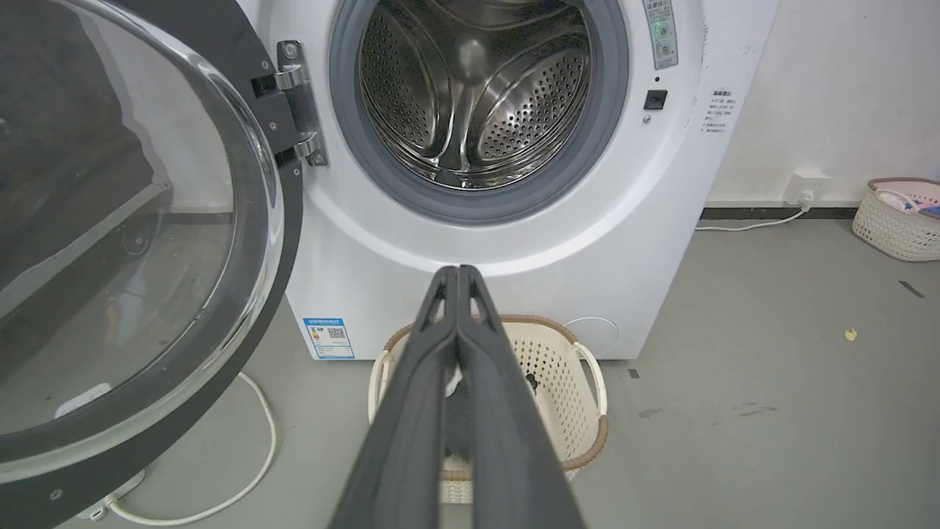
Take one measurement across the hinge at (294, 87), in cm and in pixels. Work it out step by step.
Physical size ≈ 13.8 cm
Opposite edges: (284, 40), (311, 164)
Size in pixels = √((311 − 284)² + (164 − 40)²) = 127 px
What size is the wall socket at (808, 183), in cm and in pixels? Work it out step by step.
Physical size ≈ 10.4 cm
Opposite edges: (798, 204), (815, 170)
Size in pixels = √((815 − 798)² + (204 − 170)²) = 38 px
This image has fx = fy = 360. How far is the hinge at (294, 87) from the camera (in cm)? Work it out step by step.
Distance from the camera = focal length × physical size ÷ size in pixels = 360 × 13.8 ÷ 127 = 39.1 cm
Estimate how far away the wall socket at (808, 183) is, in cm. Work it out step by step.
Distance from the camera = focal length × physical size ÷ size in pixels = 360 × 10.4 ÷ 38 = 98.5 cm
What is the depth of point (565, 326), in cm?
59.7
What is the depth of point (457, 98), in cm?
70.0
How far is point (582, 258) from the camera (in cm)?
51.3
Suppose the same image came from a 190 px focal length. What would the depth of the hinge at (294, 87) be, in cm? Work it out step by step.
Distance from the camera = focal length × physical size ÷ size in pixels = 190 × 13.8 ÷ 127 = 20.6 cm
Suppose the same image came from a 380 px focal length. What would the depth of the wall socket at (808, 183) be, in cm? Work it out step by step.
Distance from the camera = focal length × physical size ÷ size in pixels = 380 × 10.4 ÷ 38 = 104.0 cm
